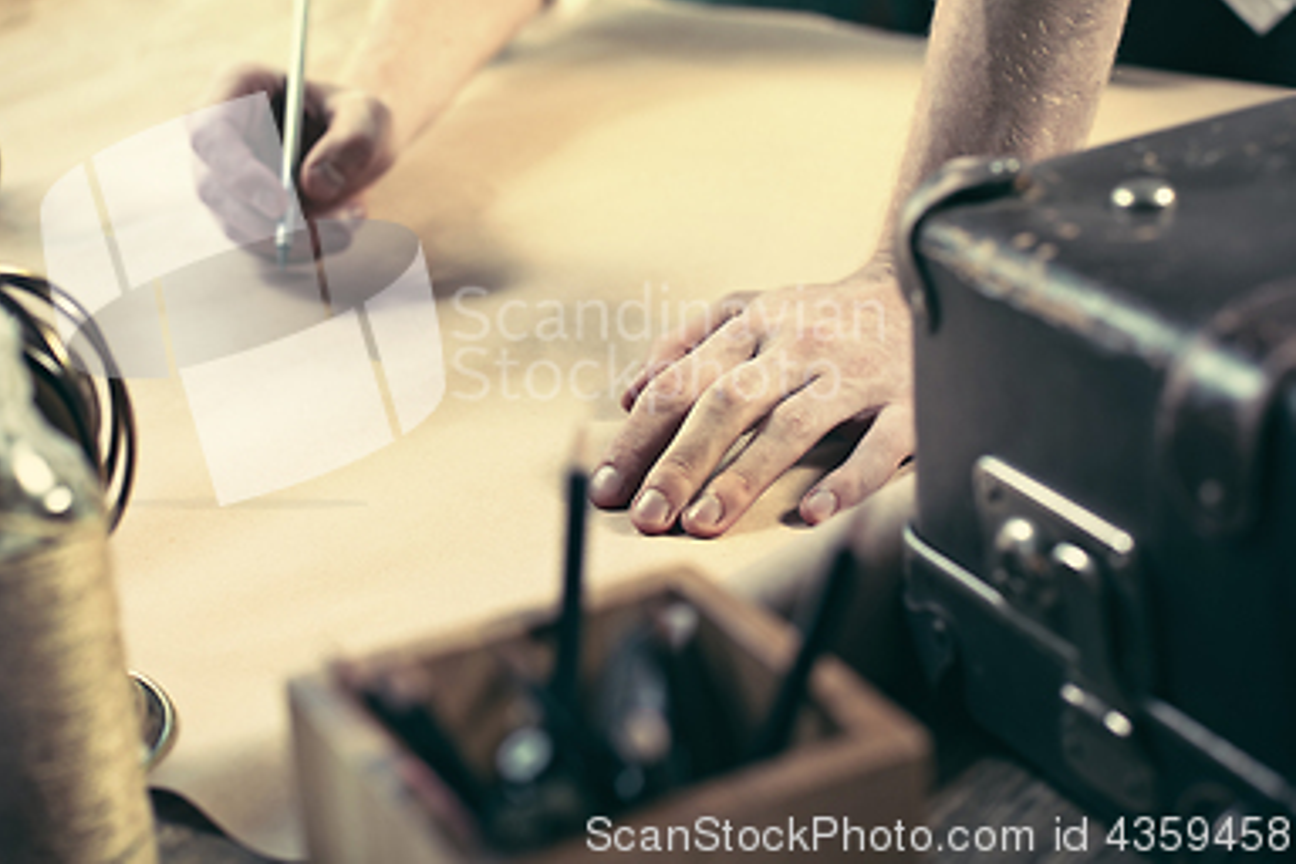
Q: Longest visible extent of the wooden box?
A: roughly 17.1 cm
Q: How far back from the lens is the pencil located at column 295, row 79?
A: roughly 117.5 cm
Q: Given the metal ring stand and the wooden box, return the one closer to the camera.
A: the wooden box
